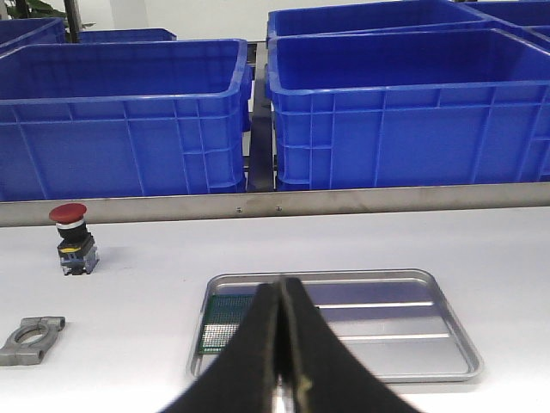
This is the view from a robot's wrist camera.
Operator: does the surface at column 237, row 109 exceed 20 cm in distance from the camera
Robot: yes
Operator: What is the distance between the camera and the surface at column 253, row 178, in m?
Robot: 0.630 m
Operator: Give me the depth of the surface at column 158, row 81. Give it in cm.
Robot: 81.8 cm
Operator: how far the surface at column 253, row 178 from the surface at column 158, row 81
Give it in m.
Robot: 0.331 m
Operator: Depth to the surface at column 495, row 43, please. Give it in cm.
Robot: 75.9 cm
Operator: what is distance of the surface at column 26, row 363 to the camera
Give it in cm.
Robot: 36.3 cm
